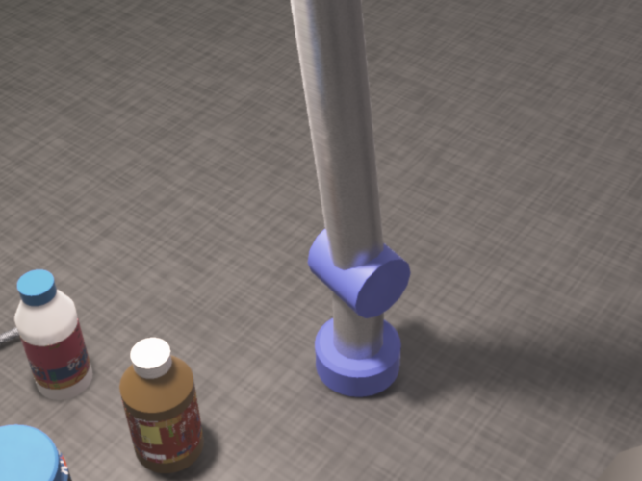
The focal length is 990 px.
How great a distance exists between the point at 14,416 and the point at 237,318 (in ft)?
0.726

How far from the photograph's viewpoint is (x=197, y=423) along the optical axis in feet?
2.667

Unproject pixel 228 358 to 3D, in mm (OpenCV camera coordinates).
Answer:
(-85, 109, 912)

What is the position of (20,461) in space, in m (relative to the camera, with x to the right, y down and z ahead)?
(-0.210, 0.155, 0.687)

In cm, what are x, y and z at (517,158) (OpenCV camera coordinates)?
(22.1, -9.3, 111.9)

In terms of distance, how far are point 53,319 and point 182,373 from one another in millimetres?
127

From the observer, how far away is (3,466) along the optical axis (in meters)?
0.684

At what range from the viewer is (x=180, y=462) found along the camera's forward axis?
81.6 centimetres

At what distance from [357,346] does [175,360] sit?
162 mm

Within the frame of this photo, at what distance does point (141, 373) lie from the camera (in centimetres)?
75.7

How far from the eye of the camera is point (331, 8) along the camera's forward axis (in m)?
0.607

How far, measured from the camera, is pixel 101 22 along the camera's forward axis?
1.355m

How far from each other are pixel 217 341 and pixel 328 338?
4.49 inches

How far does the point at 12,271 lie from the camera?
1.000 m

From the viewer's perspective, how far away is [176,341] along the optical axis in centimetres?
92.8

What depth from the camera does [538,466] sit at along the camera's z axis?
0.822 metres

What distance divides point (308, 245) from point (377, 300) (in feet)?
0.756

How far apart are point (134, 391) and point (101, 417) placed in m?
0.116
